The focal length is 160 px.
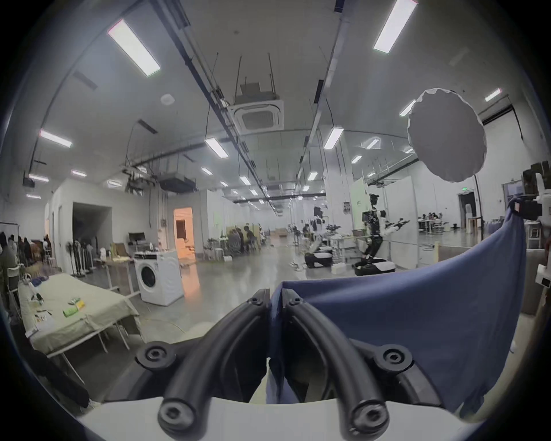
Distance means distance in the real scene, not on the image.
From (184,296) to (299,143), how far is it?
744.2 cm

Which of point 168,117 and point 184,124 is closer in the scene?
point 168,117

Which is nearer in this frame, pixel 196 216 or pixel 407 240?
pixel 407 240

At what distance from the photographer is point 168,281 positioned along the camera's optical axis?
210.7cm

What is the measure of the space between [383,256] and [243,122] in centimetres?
441.5

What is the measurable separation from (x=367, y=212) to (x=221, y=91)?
17.092 feet

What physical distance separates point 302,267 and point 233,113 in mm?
3944

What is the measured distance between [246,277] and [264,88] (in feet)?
17.862

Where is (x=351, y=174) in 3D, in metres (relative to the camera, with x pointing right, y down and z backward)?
(3.070, -1.882, -6.013)

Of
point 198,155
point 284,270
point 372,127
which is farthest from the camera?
point 198,155

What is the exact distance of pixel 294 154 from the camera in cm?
791.8

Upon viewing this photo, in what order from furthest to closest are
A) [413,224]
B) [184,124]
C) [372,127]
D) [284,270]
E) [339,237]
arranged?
[372,127], [184,124], [284,270], [339,237], [413,224]

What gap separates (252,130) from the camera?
3.267 m

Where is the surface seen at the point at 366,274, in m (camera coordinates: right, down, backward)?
(1.490, 0.870, -2.316)

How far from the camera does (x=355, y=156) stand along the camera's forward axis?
25.720 feet

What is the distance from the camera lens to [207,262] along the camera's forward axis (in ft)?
19.307

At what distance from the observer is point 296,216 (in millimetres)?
8117

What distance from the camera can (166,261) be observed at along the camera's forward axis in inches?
84.31

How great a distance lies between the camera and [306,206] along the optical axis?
817.4 cm

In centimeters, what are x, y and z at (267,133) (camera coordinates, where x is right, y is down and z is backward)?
(-33.6, -383.3, -647.6)

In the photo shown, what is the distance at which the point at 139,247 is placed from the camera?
5.283m

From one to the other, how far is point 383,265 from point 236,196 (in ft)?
24.967

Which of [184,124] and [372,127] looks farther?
[372,127]
